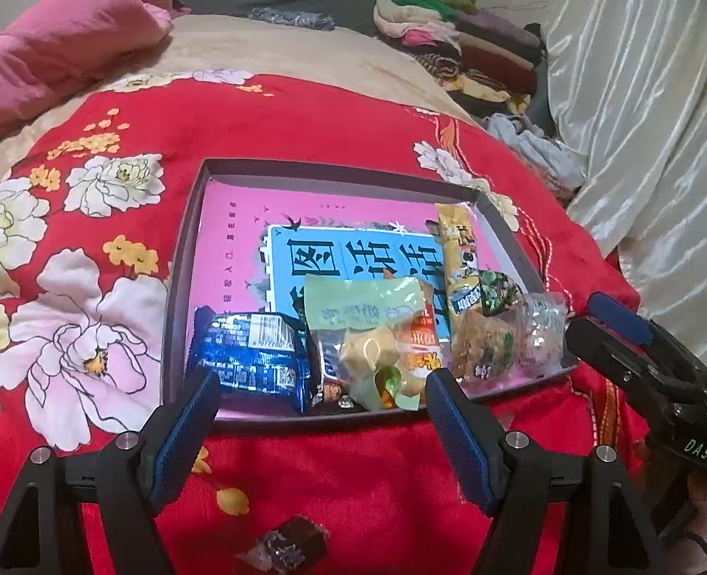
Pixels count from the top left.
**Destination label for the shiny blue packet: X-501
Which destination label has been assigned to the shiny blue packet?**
The shiny blue packet has been assigned the destination label X-501.

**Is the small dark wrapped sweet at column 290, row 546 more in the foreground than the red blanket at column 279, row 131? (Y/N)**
Y.

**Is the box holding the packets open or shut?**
The box is open.

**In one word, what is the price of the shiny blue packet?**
Unknown.

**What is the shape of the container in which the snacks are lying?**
The container is rectangular.

